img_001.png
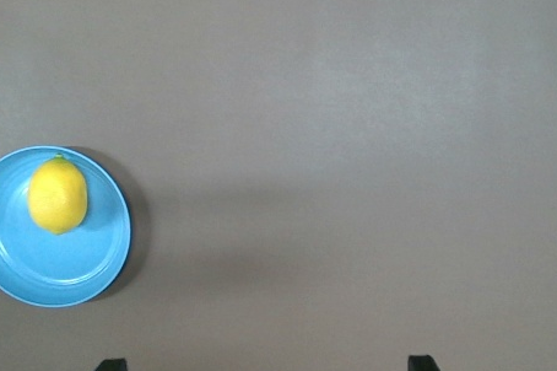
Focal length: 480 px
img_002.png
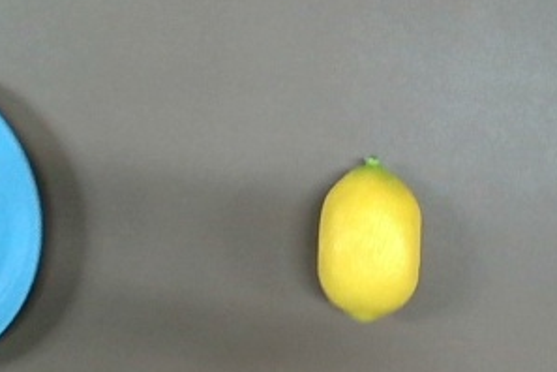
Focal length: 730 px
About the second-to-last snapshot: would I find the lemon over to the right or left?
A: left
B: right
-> A
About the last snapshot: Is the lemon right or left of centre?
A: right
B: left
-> A
